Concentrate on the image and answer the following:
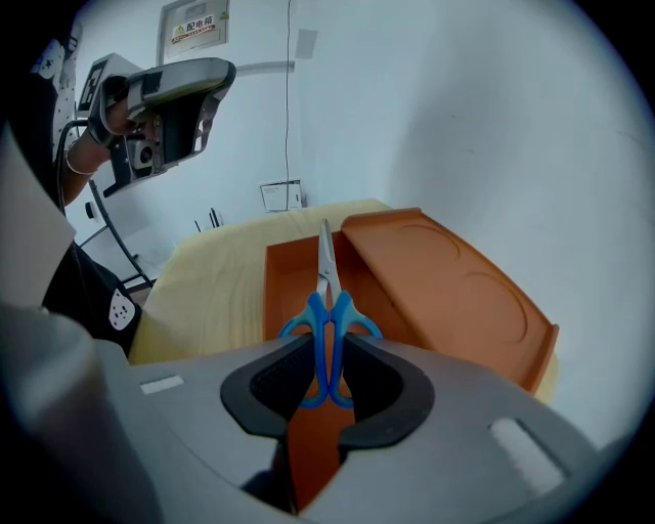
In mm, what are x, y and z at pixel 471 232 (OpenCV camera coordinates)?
(267, -50, 225)

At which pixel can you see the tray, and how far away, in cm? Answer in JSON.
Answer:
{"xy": [289, 274], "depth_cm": 22.5}

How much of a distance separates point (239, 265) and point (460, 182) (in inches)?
17.07

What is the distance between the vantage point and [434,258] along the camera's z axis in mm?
149

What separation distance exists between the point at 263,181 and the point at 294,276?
3.549 ft

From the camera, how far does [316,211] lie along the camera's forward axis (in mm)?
418

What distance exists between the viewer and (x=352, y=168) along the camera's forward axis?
564 millimetres

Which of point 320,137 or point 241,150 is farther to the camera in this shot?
point 241,150

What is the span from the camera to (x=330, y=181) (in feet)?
2.598

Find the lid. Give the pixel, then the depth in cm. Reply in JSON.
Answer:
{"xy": [439, 292], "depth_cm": 11.7}

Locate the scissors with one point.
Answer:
(329, 308)

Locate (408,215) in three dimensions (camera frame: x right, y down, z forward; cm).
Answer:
(12.2, -6.7, 21.4)

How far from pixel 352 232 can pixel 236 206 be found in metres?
1.202

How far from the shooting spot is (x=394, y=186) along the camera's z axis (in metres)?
0.392

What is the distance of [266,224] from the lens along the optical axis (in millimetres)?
366

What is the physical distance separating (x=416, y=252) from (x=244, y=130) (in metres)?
1.200

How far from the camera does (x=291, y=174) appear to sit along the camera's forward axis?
3.453ft

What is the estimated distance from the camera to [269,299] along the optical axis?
151 millimetres

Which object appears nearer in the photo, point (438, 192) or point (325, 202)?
point (438, 192)
